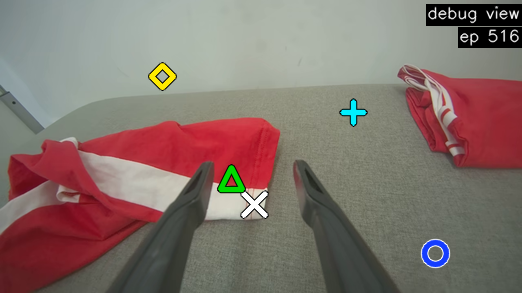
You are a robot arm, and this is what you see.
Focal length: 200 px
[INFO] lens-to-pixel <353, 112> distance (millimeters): 269
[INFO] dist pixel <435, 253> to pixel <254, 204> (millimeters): 134
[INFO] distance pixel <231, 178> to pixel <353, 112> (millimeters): 188
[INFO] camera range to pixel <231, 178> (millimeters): 185
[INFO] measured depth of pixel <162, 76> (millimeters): 594
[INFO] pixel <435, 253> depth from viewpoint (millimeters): 132
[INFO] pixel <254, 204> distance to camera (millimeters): 171
